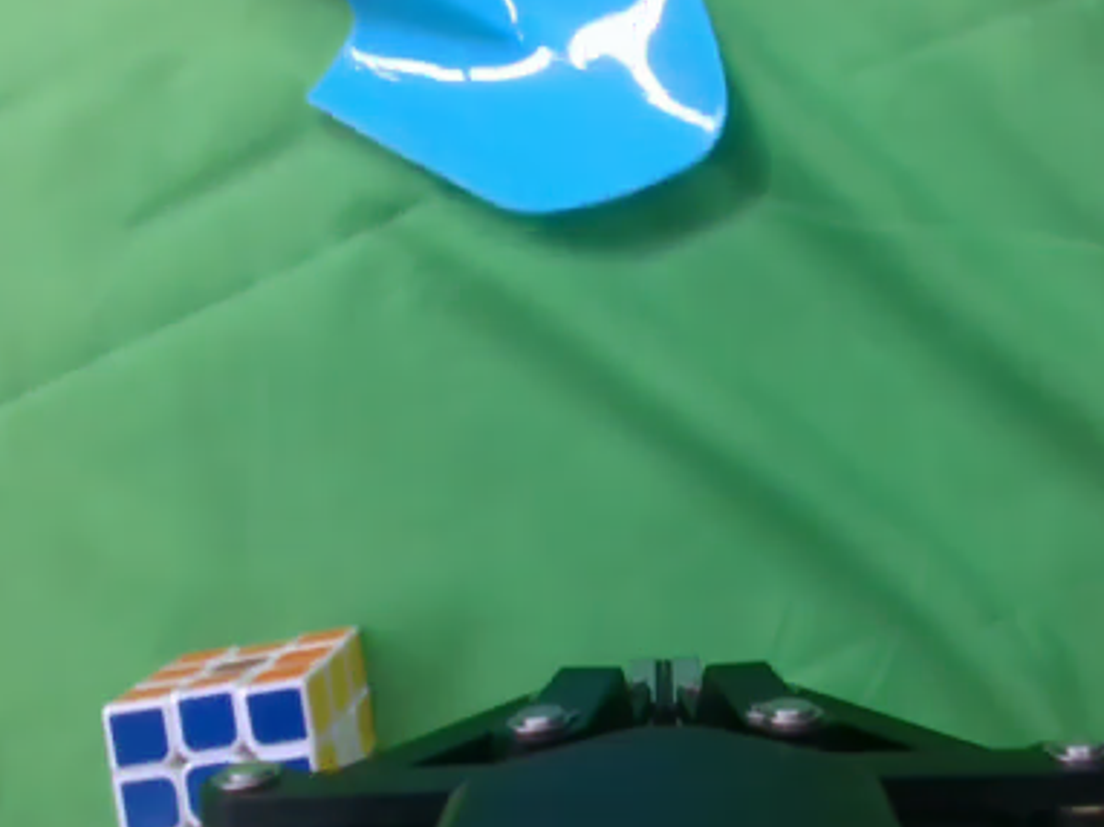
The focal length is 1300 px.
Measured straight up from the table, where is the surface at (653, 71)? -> Its height is 1.7 centimetres.
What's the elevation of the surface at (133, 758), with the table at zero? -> Its height is 5.6 centimetres.
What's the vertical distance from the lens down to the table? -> It's 40.1 centimetres up.
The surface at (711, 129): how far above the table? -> Its height is 2.2 centimetres.
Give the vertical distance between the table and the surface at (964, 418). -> It's 0.0 centimetres up.
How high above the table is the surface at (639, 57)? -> Its height is 1.6 centimetres.
